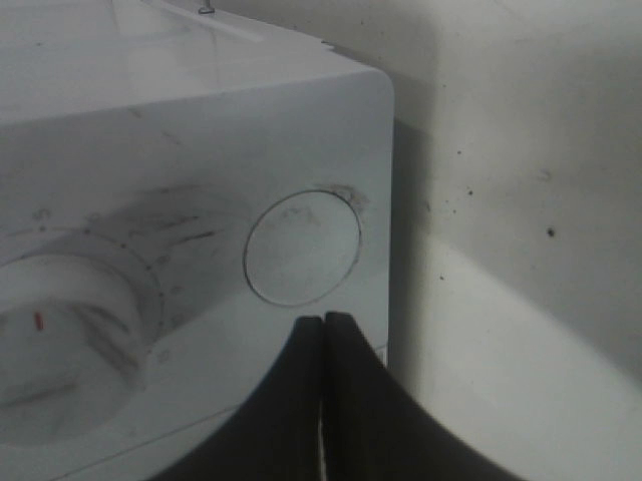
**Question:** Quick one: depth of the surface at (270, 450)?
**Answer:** 6.6 centimetres

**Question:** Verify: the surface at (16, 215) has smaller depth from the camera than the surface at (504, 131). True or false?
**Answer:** true

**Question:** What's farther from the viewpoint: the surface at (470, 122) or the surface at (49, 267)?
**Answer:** the surface at (470, 122)

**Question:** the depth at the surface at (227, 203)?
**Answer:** 12.2 centimetres

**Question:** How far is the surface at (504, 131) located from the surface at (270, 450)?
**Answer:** 9.3 centimetres

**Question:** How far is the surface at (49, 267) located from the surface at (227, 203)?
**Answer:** 4.0 centimetres

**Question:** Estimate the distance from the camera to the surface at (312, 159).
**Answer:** 12.9 centimetres

